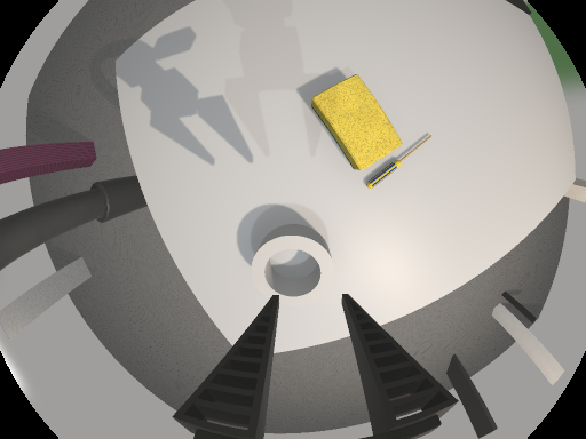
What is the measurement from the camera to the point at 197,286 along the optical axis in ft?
1.095

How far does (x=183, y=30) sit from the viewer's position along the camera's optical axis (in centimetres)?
20.4

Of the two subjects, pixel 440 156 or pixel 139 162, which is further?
pixel 139 162

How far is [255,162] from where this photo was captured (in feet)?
0.888

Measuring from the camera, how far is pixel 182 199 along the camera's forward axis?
0.289 meters

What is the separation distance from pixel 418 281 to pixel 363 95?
328 millimetres

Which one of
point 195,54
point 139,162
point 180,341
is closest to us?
point 195,54

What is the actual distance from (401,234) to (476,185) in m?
0.193

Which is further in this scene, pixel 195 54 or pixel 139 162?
pixel 139 162

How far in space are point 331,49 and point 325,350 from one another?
1.941m

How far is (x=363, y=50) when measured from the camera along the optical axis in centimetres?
21.4

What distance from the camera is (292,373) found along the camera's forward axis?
1.640 m

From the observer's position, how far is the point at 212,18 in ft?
0.654

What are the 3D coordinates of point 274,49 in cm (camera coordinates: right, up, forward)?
(-2.8, 25.3, 22.1)

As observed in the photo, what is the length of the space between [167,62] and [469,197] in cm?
59.6

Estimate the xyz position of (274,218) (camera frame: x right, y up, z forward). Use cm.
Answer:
(-2.8, 0.1, 29.1)

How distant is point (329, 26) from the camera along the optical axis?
0.670ft

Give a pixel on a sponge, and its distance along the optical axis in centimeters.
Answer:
(356, 122), 21.7 centimeters

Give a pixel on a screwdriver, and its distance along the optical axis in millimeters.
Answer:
(389, 168), 253 millimeters
